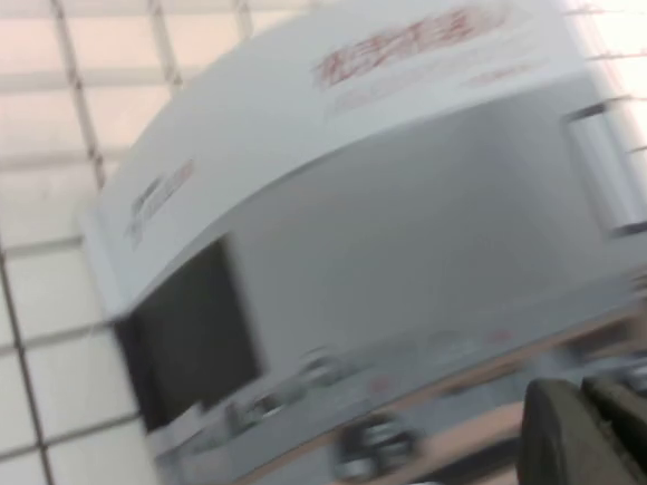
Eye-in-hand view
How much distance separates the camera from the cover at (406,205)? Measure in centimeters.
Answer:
25.3 centimetres.
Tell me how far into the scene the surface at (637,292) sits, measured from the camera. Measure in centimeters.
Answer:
25.2 centimetres.
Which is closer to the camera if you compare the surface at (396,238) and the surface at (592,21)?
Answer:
The surface at (396,238).
